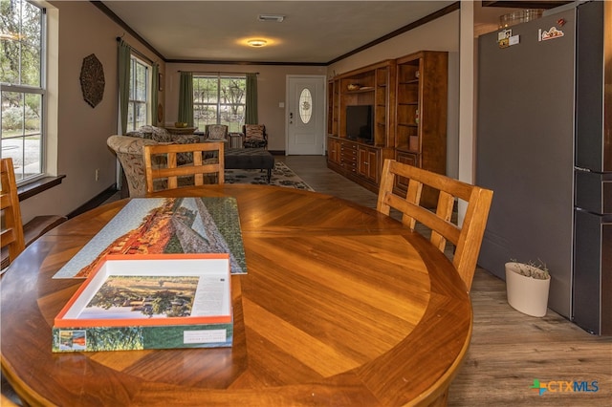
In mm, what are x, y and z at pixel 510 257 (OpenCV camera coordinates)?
(1392, 368, 2980)

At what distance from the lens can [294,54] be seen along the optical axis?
9953 millimetres

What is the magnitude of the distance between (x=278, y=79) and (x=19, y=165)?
338 inches

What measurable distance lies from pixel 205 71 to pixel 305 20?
557cm

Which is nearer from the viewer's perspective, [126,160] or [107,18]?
[126,160]

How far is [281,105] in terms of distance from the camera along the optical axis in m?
11.8

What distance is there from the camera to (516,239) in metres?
2.89

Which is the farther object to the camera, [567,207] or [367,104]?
[367,104]

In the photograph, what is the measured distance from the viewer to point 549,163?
2.58m

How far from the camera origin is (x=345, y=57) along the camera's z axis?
9797 mm

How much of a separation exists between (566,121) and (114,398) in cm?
261

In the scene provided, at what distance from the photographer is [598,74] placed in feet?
7.25

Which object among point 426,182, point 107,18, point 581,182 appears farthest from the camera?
point 107,18

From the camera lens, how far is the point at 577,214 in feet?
7.78

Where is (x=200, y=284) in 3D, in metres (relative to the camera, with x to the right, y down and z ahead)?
(-0.20, 0.15, 0.83)

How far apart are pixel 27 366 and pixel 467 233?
96cm

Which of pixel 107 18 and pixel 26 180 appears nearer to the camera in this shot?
pixel 26 180

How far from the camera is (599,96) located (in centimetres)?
221

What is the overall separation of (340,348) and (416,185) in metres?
0.98

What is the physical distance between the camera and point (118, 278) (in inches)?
33.7

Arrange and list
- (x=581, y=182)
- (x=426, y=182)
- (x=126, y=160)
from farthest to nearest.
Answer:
(x=126, y=160), (x=581, y=182), (x=426, y=182)

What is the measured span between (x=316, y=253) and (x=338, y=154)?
7.62 m

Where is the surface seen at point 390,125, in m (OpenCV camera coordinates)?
(1.20, -1.10, 6.18)
